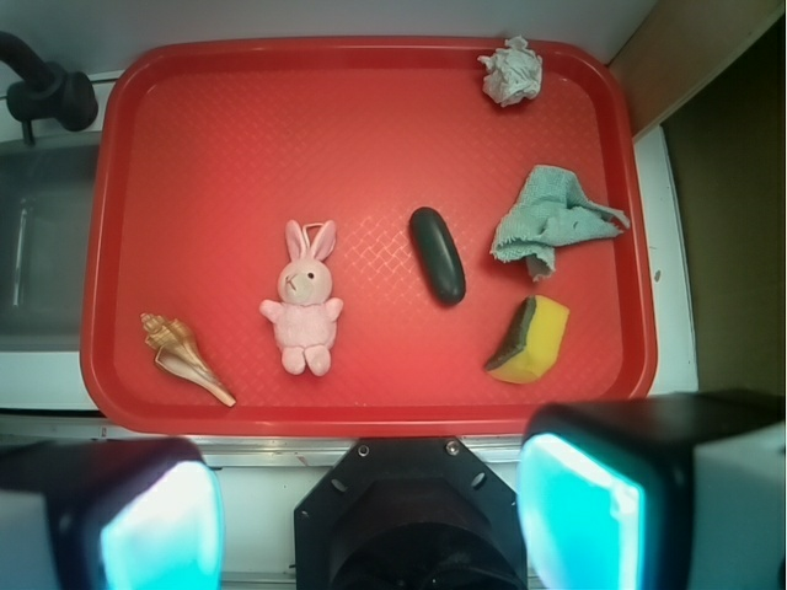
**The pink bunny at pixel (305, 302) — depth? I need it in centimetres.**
26.0 centimetres

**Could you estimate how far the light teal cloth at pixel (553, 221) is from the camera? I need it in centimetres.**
26.6 centimetres

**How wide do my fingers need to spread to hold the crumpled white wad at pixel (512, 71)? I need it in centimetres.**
4.5 centimetres

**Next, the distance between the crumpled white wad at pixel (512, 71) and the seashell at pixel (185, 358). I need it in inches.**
12.1 inches

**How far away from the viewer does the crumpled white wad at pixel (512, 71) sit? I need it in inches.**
11.5 inches

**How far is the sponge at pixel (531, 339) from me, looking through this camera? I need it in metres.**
0.257 metres

